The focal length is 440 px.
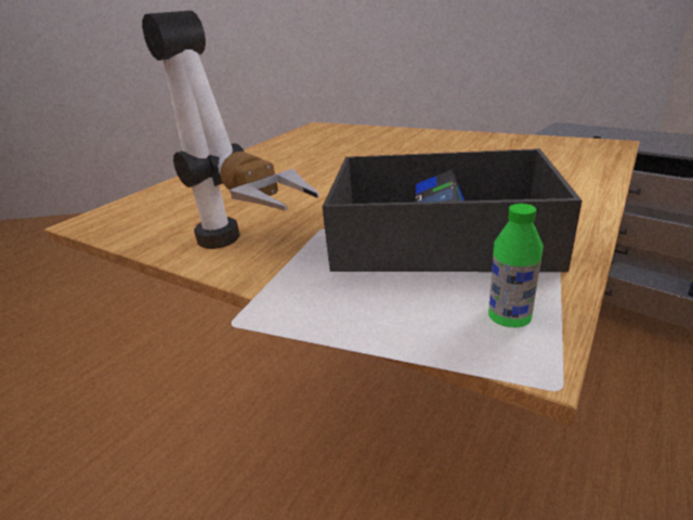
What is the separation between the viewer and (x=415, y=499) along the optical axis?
1.302 meters

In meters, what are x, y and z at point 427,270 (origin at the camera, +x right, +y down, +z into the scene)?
(0.132, 0.017, 0.723)

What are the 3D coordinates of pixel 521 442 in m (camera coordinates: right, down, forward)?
(0.567, 0.592, 1.437)

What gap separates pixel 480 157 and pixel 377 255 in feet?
1.057

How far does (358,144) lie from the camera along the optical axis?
4.700ft

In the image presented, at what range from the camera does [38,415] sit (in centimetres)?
172.1

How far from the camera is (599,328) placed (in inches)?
73.97

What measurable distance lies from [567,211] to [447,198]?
7.39 inches

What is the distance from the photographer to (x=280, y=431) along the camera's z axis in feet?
5.104

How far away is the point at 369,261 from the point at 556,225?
0.941 ft

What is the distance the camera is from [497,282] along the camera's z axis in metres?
0.569

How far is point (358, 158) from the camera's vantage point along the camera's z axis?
0.905m

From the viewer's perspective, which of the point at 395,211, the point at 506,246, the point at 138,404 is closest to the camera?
the point at 506,246

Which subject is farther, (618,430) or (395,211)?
(618,430)

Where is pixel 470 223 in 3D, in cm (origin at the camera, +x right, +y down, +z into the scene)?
(18.8, -5.5, 67.2)

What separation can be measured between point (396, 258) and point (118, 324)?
76.75 inches

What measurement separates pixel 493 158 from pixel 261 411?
4.077 ft

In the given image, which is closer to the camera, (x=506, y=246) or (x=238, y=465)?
(x=506, y=246)

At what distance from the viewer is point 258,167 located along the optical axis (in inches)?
28.23

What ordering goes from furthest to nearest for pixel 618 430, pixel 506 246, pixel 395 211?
1. pixel 618 430
2. pixel 395 211
3. pixel 506 246

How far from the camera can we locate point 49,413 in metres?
1.726

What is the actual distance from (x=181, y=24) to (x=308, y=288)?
1.472 ft

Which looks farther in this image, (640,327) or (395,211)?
(640,327)
